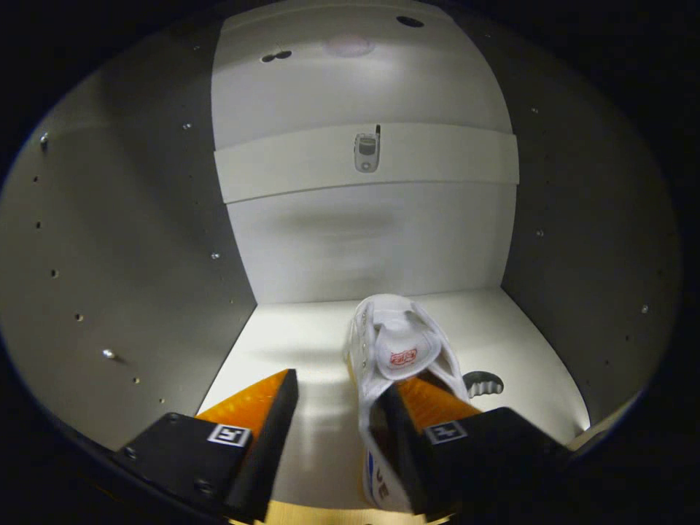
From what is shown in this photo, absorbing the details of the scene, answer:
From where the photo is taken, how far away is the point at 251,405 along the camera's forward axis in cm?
9.3

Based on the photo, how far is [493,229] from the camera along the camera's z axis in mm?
240

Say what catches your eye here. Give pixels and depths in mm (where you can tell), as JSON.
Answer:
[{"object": "open shoe cabinet", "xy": [122, 277]}, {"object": "back panel", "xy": [370, 248], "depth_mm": 257}, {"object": "bare cabinet floor", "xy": [298, 343], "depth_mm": 231}, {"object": "pale crosspiece", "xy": [450, 157], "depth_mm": 204}, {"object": "white shoe", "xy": [396, 350]}, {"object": "small grey fitting", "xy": [367, 152], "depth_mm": 206}]

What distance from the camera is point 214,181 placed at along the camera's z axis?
0.211 m

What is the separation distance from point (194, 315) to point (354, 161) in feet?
0.720

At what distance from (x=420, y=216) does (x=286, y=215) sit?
14.0 cm

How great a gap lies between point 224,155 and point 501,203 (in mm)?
307

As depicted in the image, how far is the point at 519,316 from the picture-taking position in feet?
0.735

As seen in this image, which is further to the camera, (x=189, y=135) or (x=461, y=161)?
(x=461, y=161)

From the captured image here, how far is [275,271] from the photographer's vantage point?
0.276 meters

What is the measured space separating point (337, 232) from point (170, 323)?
0.188 m

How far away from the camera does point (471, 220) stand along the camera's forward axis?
0.237 m

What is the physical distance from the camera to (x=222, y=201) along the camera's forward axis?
0.750 ft

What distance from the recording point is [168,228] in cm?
15.0

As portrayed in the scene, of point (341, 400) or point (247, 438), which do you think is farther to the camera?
point (341, 400)

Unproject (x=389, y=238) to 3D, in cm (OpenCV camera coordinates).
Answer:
(4.2, -3.0, 25.1)

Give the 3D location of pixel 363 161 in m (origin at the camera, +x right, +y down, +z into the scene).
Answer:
(0.014, -0.112, 0.211)
